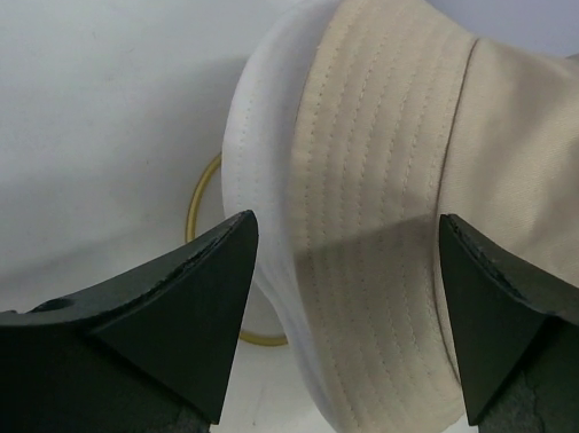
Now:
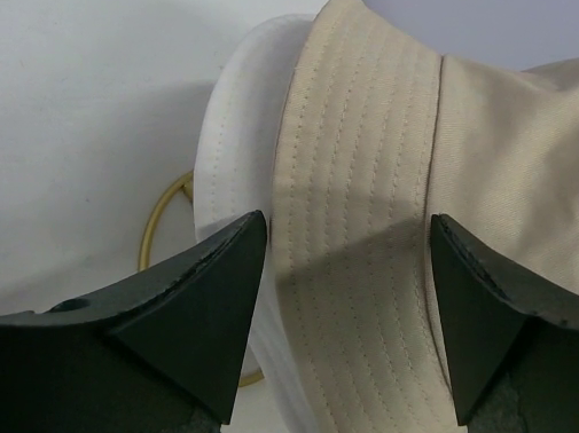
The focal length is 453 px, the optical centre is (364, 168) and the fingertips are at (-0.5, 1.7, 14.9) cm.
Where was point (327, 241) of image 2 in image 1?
[342, 215]
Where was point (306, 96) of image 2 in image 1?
[326, 75]
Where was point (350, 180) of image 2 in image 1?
[365, 158]
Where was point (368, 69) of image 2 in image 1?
[391, 50]
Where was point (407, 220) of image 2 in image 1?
[420, 202]
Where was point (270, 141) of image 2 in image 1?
[292, 117]
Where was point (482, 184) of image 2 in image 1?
[499, 170]
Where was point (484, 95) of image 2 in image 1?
[512, 80]
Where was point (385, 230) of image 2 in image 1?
[398, 210]
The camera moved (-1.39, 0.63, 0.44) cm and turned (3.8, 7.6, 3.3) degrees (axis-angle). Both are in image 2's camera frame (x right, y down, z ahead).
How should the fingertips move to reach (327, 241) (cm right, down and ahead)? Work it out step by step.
Same point in image 1: (342, 215)
Lens distortion: small
With the camera's turn undone = (342, 215) rotated by (-3.8, -7.6, -3.3) degrees = (284, 250)
Shift in x = 284 − 327 = -43 px
Pixels from centre = 284 − 364 = -80 px
Depth = (focal length × move right − pixels from centre × move ahead) ÷ shift = (453 × (-1.39) − (-80) × 0.44) ÷ (-43) = (-629.67 − (-35.2)) ÷ (-43) = -594.47 ÷ (-43) = 13.8 cm
Right of the camera = (x − centre x) × depth ÷ focal length = (327 − 364) × 13.8 ÷ 453 = -1.1 cm
Down from the camera = (y − centre y) × depth ÷ focal length = (241 − 168) × 13.8 ÷ 453 = 2.2 cm
Offset = (right, down, depth) − fingertips = (-1.1, 2.2, 13.8) − (-0.5, 1.7, 14.9) = (-0.6, 0.5, -1.1) cm
Would the fingertips close on that exact spot? yes
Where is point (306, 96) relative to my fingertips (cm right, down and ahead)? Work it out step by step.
Same point in image 1: (326, 75)
Lens distortion: small
With the camera's turn undone = (326, 75) rotated by (-3.8, -7.6, -3.3) degrees = (261, 108)
Shift in x = 261 − 306 = -45 px
Pixels from centre = 261 − 364 = -103 px
Depth = (focal length × move right − pixels from centre × move ahead) ÷ shift = (453 × (-1.39) − (-103) × 0.44) ÷ (-45) = (-629.67 − (-45.32)) ÷ (-45) = -584.35 ÷ (-45) = 13.0 cm
Right of the camera = (x − centre x) × depth ÷ focal length = (306 − 364) × 13.0 ÷ 453 = -1.7 cm
Down from the camera = (y − centre y) × depth ÷ focal length = (96 − 168) × 13.0 ÷ 453 = -2.1 cm
Offset = (right, down, depth) − fingertips = (-1.7, -2.1, 13.0) − (-0.5, 1.7, 14.9) = (-1.2, -3.8, -1.9) cm
Would the fingertips close on that exact spot? no
